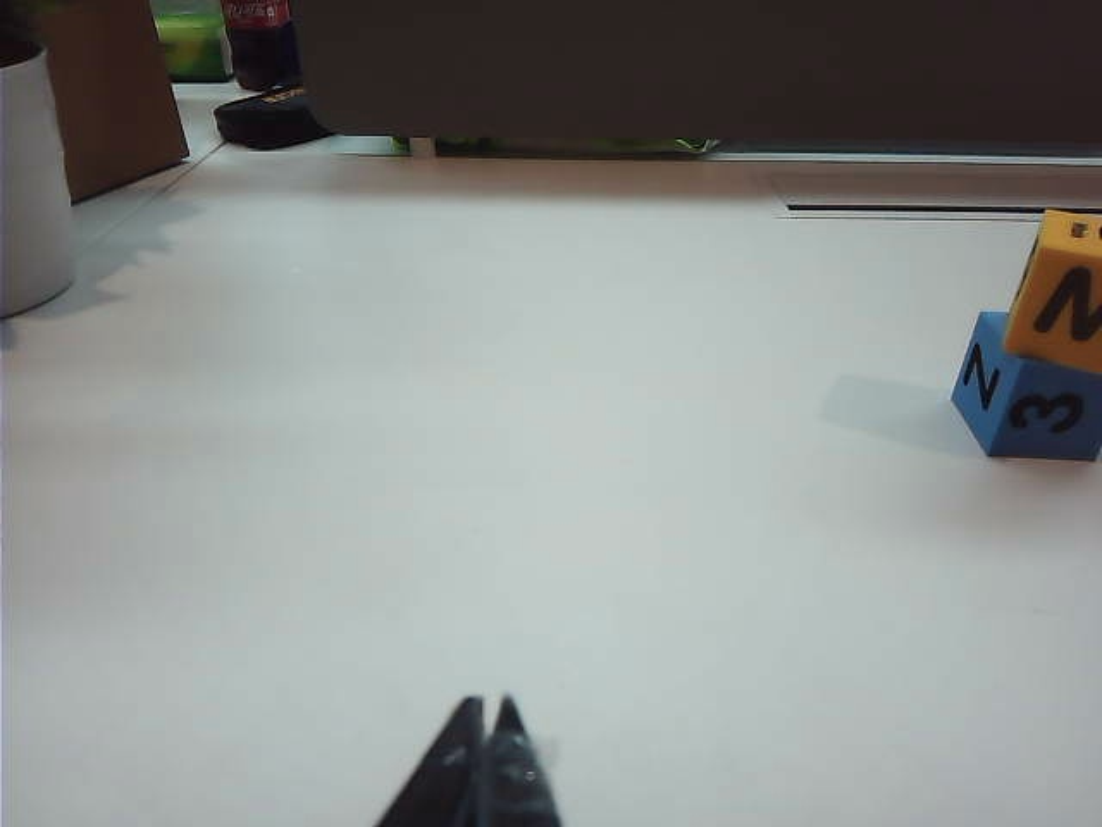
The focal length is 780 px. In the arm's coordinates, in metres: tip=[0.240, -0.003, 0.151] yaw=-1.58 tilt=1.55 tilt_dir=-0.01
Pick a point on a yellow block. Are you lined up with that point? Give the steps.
Yellow block: at (1054, 326)
Spot straight below the gripper: below the image
Gap right in the image ~ 0.212 m
Gap up in the image ~ 0.245 m
Image right, in the arm's axes = (cos(yaw), sin(yaw)) = (cos(-1.58), sin(-1.58)) = (-0.009, -1.000)
Image up, in the arm's axes = (-sin(yaw), cos(yaw)) = (1.000, -0.009)
Move = gap right * image right + gap up * image up = 0.212 * (-0.009, -1.000) + 0.245 * (1.000, -0.009) = (0.243, -0.214) m
Target = tip + move = (0.240, -0.003) + (0.243, -0.214) = (0.483, -0.217) m
Length of the move = sqrt(0.243**2 + (-0.214)**2) = 0.324 m
Lined up (within 0.02 m)? 0.324 >= 0.02, so no
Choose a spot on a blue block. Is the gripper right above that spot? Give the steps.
Blue block: at (1023, 405)
Spot straight below the gripper: below the image
Gap right in the image ~ 0.210 m
Gap up in the image ~ 0.245 m
Image right, in the arm's axes = (cos(yaw), sin(yaw)) = (cos(-1.58), sin(-1.58)) = (-0.009, -1.000)
Image up, in the arm's axes = (-sin(yaw), cos(yaw)) = (1.000, -0.009)
Move = gap right * image right + gap up * image up = 0.210 * (-0.009, -1.000) + 0.245 * (1.000, -0.009) = (0.243, -0.212) m
Target = tip + move = (0.240, -0.003) + (0.243, -0.212) = (0.483, -0.215) m
Length of the move = sqrt(0.243**2 + (-0.212)**2) = 0.322 m
Lined up (within 0.02 m)? 0.322 >= 0.02, so no
